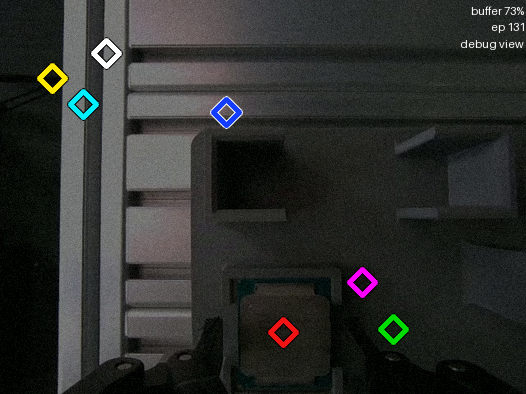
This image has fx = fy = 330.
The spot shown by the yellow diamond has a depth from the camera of 893 millimeters.
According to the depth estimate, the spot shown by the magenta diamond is 168 millimeters from the camera.
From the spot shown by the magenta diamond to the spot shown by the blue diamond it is 117 millimeters.
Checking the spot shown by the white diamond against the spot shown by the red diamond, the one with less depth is the spot shown by the red diamond.
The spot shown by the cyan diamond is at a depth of 179 millimeters.
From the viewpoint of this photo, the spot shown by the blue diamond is 179 millimeters away.
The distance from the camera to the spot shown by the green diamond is 168 millimeters.
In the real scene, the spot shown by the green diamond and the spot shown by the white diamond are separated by 215 millimeters, point to point.
